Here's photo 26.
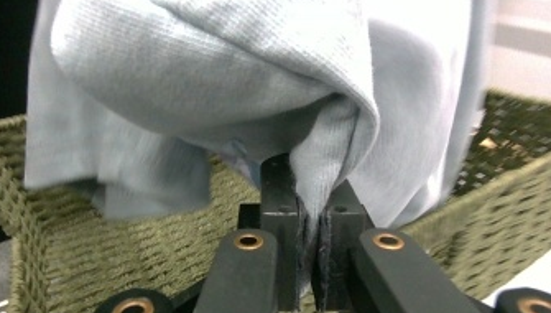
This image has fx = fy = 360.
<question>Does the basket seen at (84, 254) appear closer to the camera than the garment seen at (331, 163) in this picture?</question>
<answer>No</answer>
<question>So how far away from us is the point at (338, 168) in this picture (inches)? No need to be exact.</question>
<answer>3</answer>
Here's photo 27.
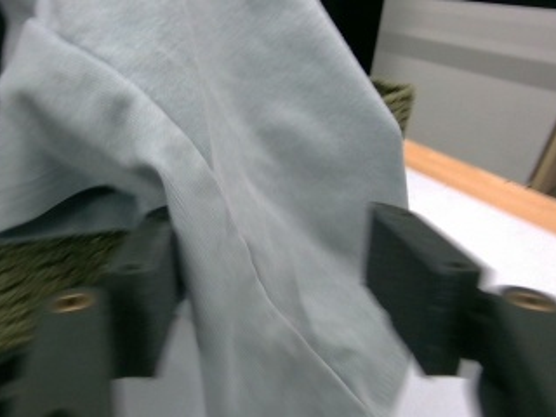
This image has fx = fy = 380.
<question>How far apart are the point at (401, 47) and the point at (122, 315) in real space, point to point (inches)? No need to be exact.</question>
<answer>64</answer>
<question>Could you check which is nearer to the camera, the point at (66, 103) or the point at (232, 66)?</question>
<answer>point at (66, 103)</answer>
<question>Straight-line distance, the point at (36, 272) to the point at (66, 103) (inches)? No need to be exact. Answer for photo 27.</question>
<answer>5</answer>
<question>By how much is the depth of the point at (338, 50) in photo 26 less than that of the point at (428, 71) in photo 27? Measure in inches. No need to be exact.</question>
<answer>54</answer>
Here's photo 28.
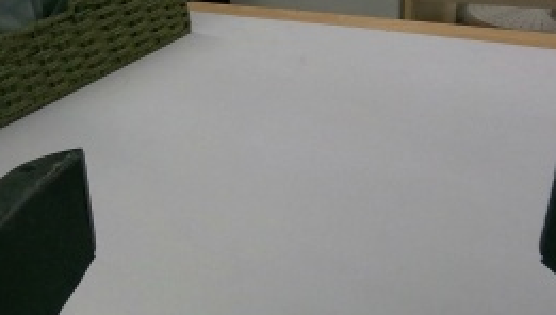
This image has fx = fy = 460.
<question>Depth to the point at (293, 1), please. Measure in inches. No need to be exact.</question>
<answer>67</answer>
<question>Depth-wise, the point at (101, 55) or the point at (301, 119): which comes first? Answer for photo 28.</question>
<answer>point at (301, 119)</answer>
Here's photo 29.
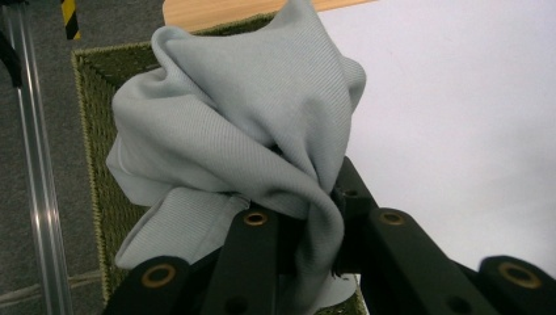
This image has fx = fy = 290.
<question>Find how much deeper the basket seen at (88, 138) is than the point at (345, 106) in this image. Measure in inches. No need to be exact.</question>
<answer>9</answer>
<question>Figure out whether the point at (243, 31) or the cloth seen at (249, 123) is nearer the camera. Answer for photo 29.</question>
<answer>cloth seen at (249, 123)</answer>
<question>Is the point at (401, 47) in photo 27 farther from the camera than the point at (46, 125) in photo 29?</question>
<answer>Yes</answer>
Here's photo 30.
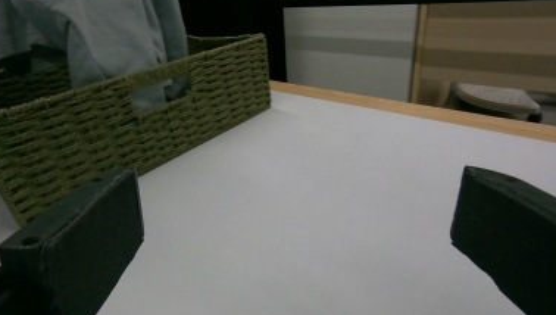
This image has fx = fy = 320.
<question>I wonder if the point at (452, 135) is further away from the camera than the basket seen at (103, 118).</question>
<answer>Yes</answer>
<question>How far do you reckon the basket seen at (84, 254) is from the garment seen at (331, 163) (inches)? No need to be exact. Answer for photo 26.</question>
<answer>11</answer>
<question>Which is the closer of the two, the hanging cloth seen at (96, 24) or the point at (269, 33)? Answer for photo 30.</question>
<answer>hanging cloth seen at (96, 24)</answer>
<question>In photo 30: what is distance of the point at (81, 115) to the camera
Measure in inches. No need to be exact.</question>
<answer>13</answer>
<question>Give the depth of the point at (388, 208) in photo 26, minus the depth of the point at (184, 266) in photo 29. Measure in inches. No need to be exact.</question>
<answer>3</answer>
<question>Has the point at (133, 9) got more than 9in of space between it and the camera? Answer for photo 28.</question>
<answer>Yes</answer>
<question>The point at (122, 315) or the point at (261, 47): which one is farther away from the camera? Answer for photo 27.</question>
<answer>point at (261, 47)</answer>
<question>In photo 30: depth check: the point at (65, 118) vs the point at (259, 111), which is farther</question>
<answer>point at (259, 111)</answer>
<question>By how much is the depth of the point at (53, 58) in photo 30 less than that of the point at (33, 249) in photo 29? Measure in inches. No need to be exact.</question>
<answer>27</answer>
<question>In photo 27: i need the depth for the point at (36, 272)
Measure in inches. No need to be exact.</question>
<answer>8</answer>
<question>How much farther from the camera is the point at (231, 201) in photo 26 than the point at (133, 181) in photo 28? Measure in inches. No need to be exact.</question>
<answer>2</answer>
